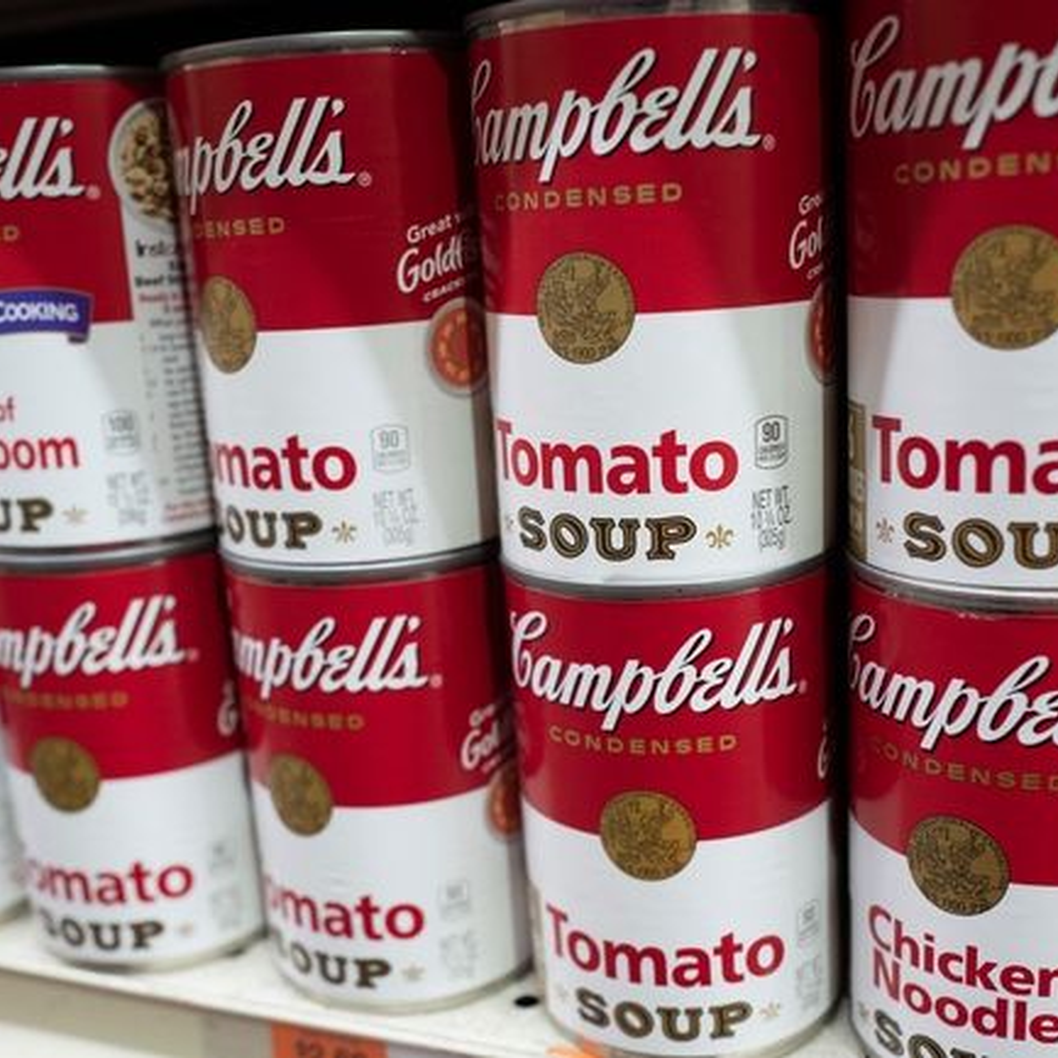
Determine the length of the campbell's soup can at 335,296. Measure in cm. Answer in JSON.
Answer:
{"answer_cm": 11}
How wide do my fingers need to spread to hold the campbell's soup can at 335,296 in cm? Answer in JSON.
Answer:
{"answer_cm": 6}
Give me the width of the stack of soup can at 357,502, please. Measure in cm. Answer in JSON.
Answer:
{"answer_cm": 6}
Estimate how far from the lens the stack of soup can at 357,502 is. Measure in cm. Answer in JSON.
Answer:
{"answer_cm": 36}
What is the true length of the stack of soup can at 357,502, not its size in pixels in cm? Answer in JSON.
Answer:
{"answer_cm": 21}
